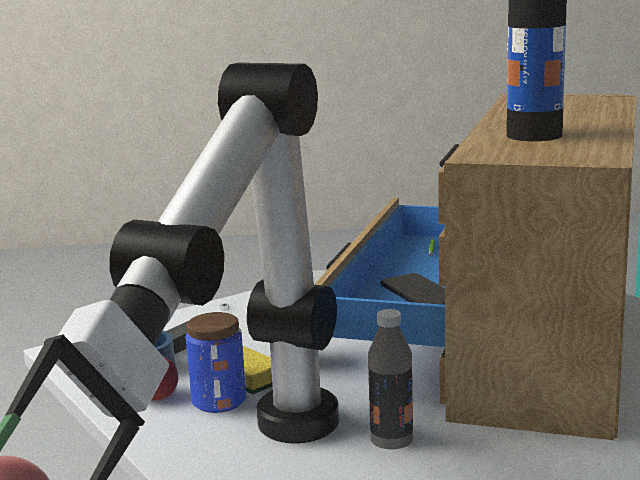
From one end to the other, the bottle at (390, 384) is roughly 0.2 metres.
The phone is at a depth of 1.5 metres.
